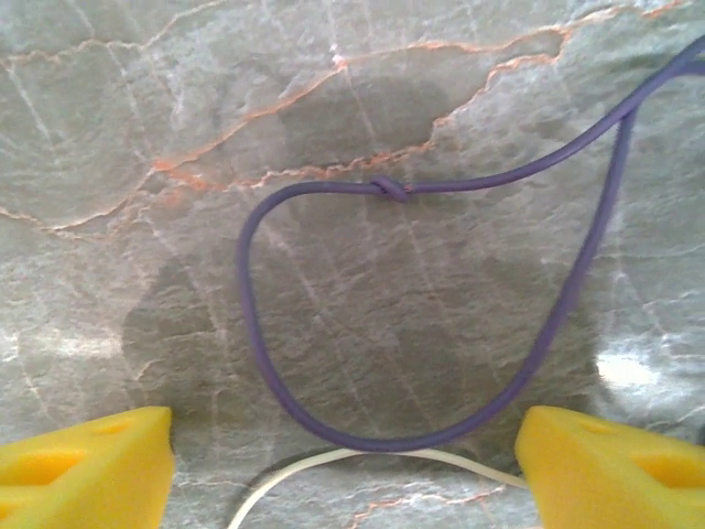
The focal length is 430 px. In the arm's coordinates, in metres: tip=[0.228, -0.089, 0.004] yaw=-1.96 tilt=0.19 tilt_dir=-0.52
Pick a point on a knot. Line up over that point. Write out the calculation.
Knot: at (390, 186)
Spot straight below the gripper: (352, 426)
Offset right in the picture ≈ 0.007 m
Offset up in the picture ≈ 0.052 m
Picture right, in the arm's axes = (cos(yaw), sin(yaw)) = (cos(-1.96), sin(-1.96)) = (-0.379, -0.925)
Picture up, in the arm's axes = (-sin(yaw), cos(yaw)) = (0.925, -0.379)
Move = offset right × picture right + offset up × picture up = 0.007 × (-0.379, -0.925) + 0.052 × (0.925, -0.379) = (0.045, -0.026) m
New position = tip + move = (0.228, -0.089) + (0.045, -0.026) = (0.273, -0.115) m
Distance to move = √(0.045² + (-0.026)²) = 0.052 m
Lined up before the move (within 0.02 m)? 0.052 ≥ 0.02, so no
